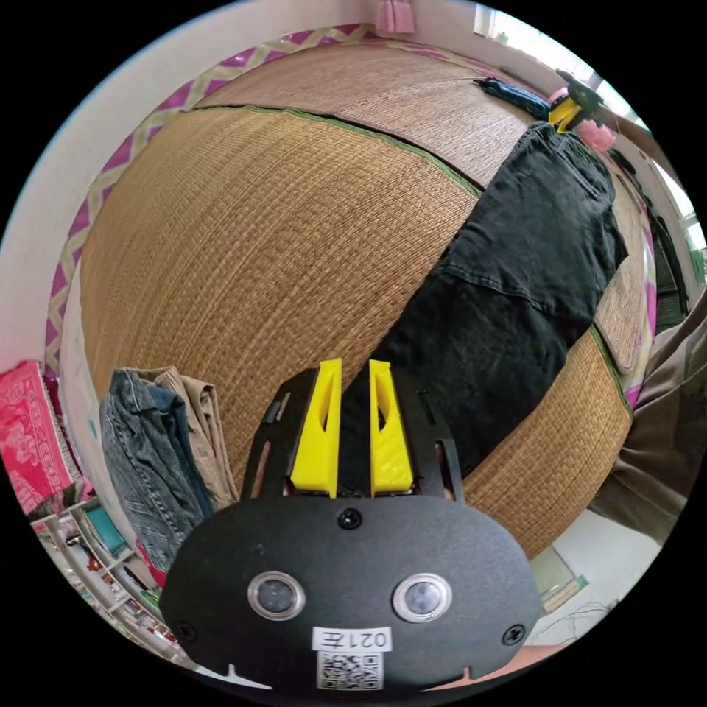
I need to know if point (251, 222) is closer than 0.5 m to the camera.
yes
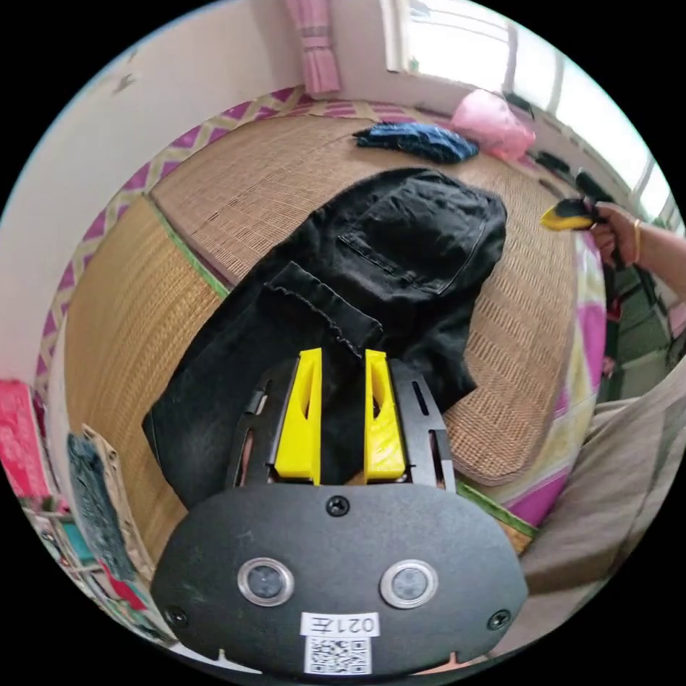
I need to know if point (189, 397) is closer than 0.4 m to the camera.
yes
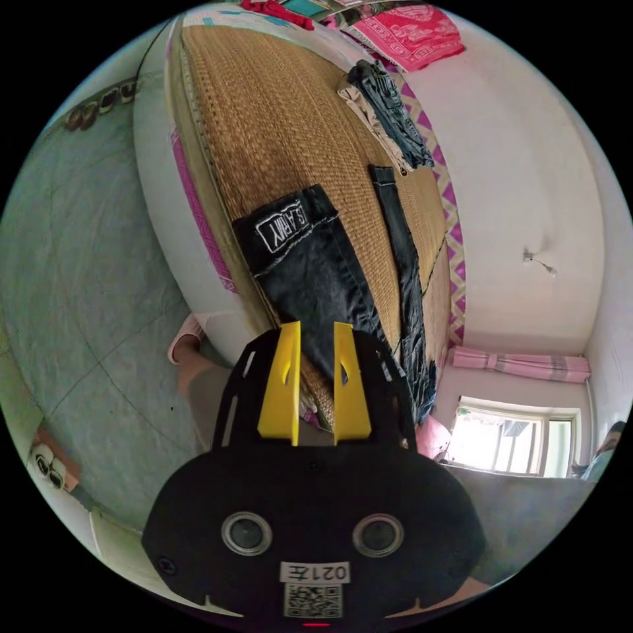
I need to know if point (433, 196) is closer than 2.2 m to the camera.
yes
